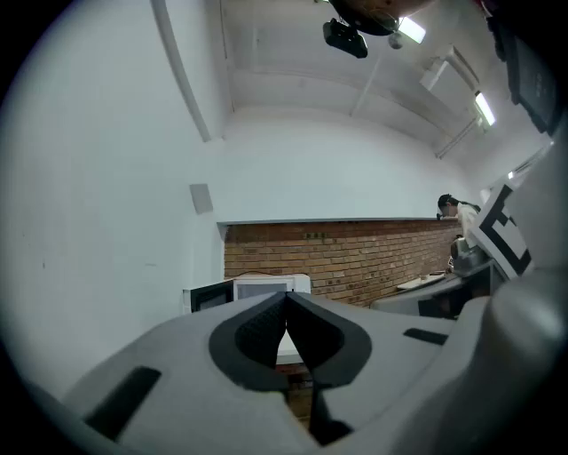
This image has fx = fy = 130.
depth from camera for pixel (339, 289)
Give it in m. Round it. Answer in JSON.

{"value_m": 1.04}

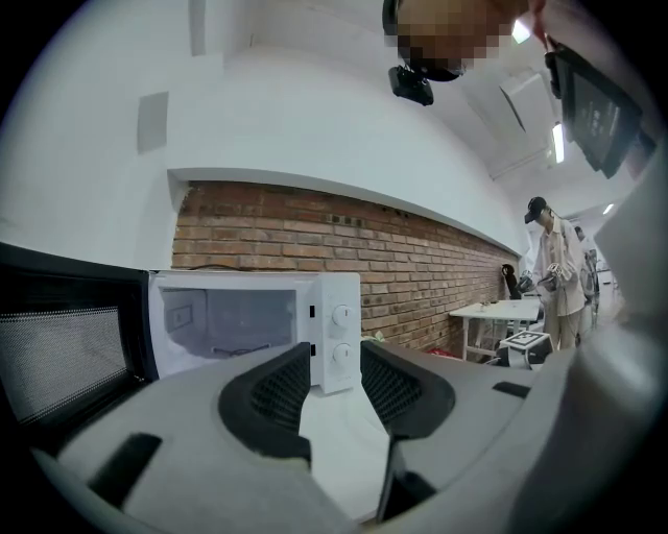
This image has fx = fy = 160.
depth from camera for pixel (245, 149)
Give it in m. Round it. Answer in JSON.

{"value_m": 0.48}

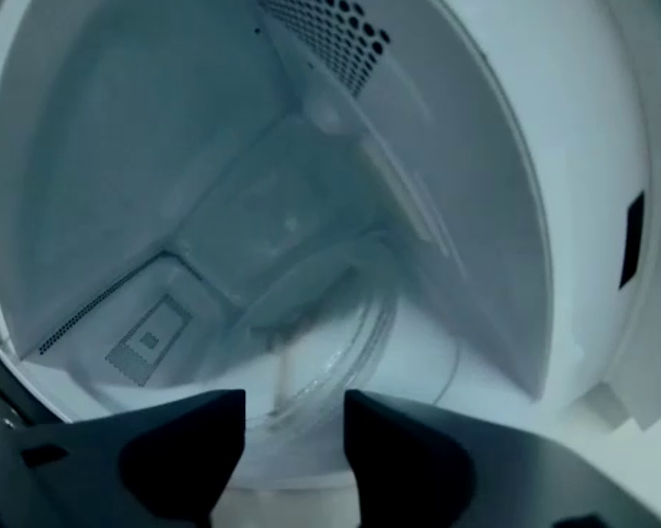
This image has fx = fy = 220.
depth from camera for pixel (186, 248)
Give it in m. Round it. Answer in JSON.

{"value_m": 0.30}

